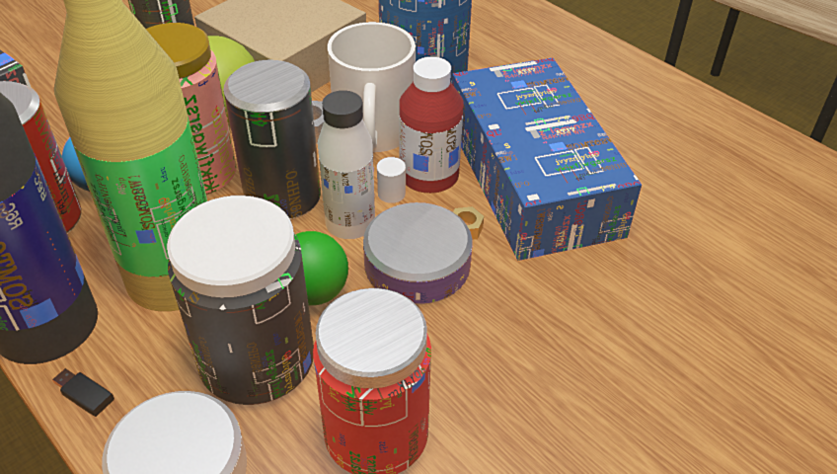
Prompt: Between the point at (x=32, y=433) and the can near (x=274, y=134), which is at greater depth?
Response: The point at (x=32, y=433).

Prompt: Between the bottle near (x=345, y=166) and the point at (x=104, y=31), which is at greater depth?
Response: The bottle near (x=345, y=166).

Prompt: Between the point at (x=344, y=355) and the cylinder near (x=391, y=180), which is at greater depth?
Response: The cylinder near (x=391, y=180).

Prompt: Between the point at (x=377, y=39) and the point at (x=246, y=299), which is at greater depth?
Response: The point at (x=377, y=39).

Prompt: Between the point at (x=202, y=148) and the point at (x=45, y=306), which is at greater depth?
Response: The point at (x=202, y=148).

Prompt: How far apart are the bottle near (x=345, y=166) and the cylinder near (x=391, y=180) in real space, point to point?
Response: 7.6 centimetres.

